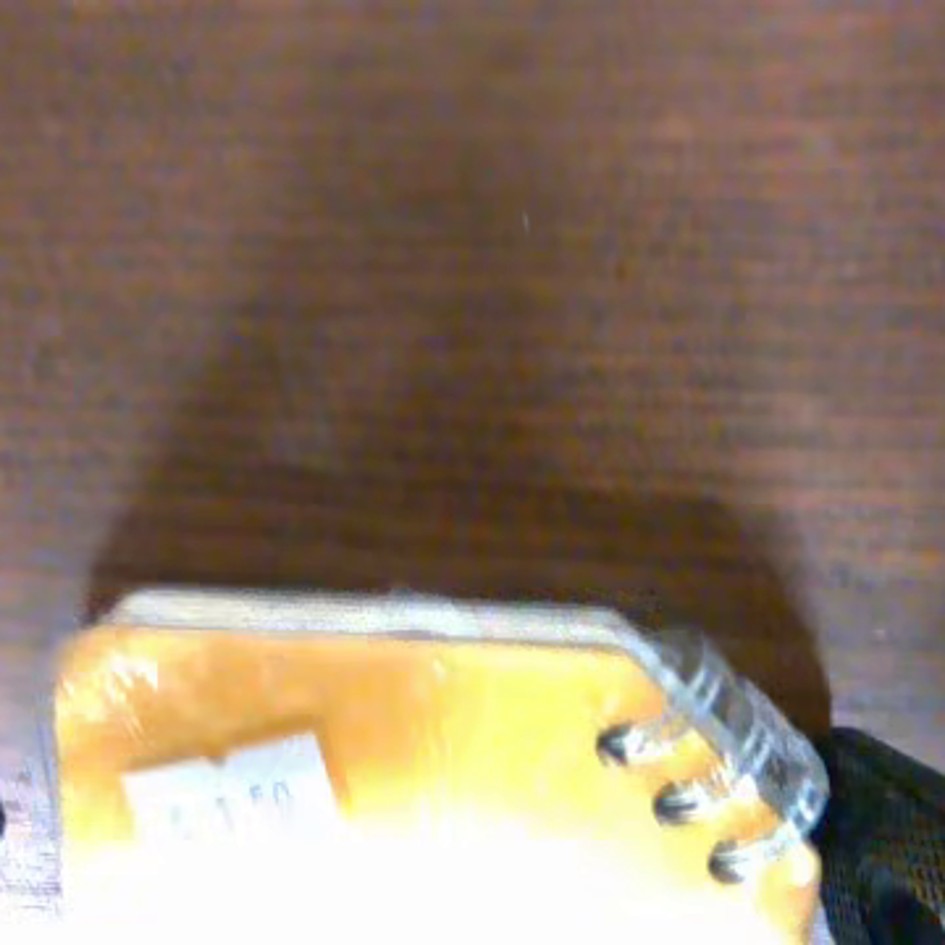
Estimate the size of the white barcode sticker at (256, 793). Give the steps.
Real size ≈ 2.1 cm
Endpoints: (135, 821), (327, 777)
Size in pixels = √((327 - 135)² + (821 - 777)²) = 197 px
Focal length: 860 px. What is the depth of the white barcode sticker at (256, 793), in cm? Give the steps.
Depth = focal length · real size / size in pixels = 860 · 2.1 / 197 = 9.2 cm
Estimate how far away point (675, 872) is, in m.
0.083
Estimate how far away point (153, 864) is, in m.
0.088
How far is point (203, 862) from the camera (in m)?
0.088
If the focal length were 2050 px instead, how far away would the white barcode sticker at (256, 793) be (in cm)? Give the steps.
Depth = focal length · real size / size in pixels = 2050 · 2.1 / 197 = 21.9 cm
